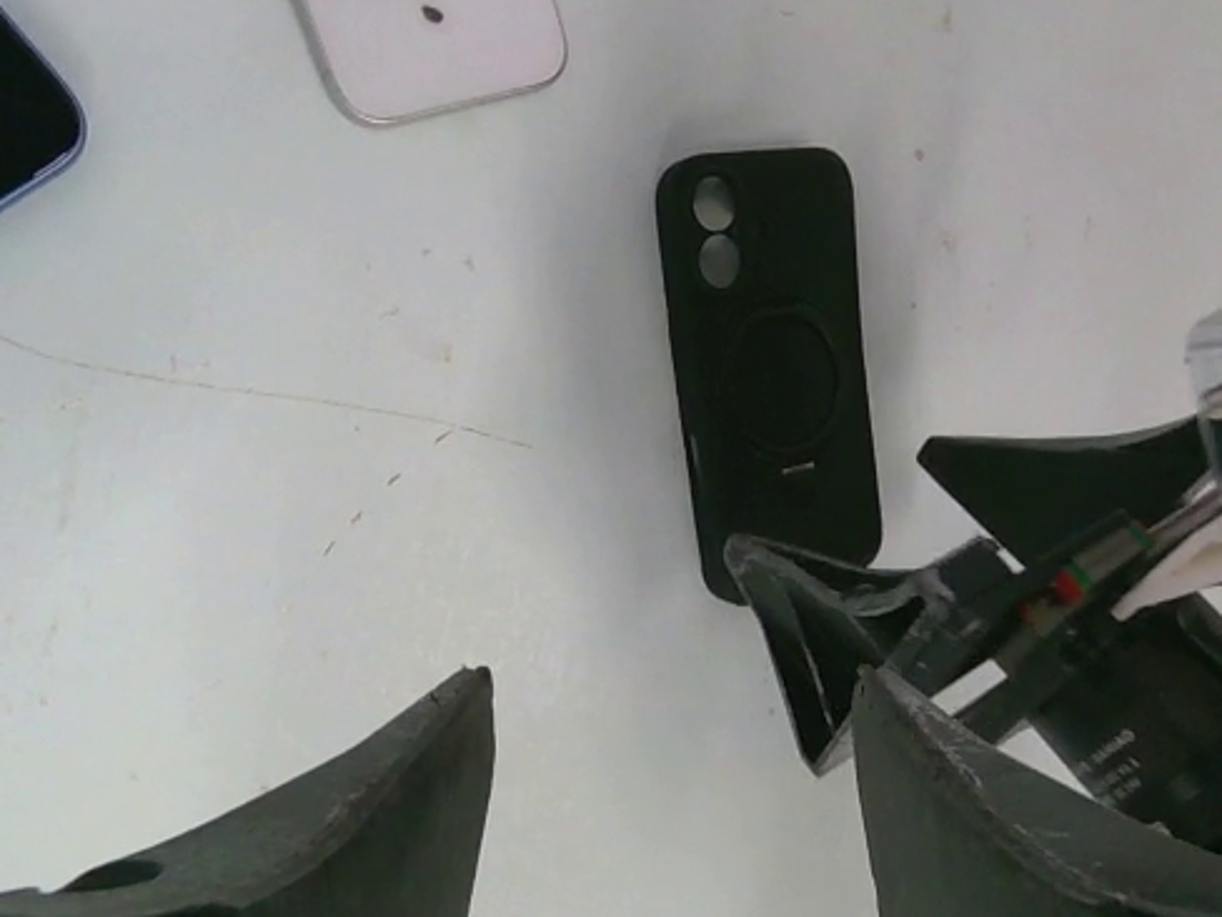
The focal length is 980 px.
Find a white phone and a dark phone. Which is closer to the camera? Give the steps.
White phone: pixel (406, 41), depth ≈ 26.1 cm
Dark phone: pixel (757, 224), depth ≈ 32.3 cm
Comparison: 26.1 < 32.3
Closer to the camera: white phone
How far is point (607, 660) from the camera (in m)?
0.329
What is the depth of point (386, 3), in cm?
25.7
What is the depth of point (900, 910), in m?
0.124
